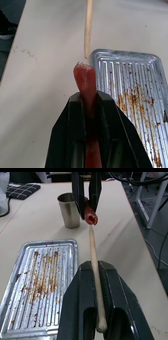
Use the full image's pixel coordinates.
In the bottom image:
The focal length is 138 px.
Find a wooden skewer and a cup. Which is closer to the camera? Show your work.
Wooden skewer: pixel (94, 264), depth ≈ 9.0 cm
Cup: pixel (69, 209), depth ≈ 36.2 cm
Depths: 9.0 < 36.2
Answer: wooden skewer
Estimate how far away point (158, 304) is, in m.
0.237
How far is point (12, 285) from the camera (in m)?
0.271
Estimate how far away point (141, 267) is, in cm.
29.2
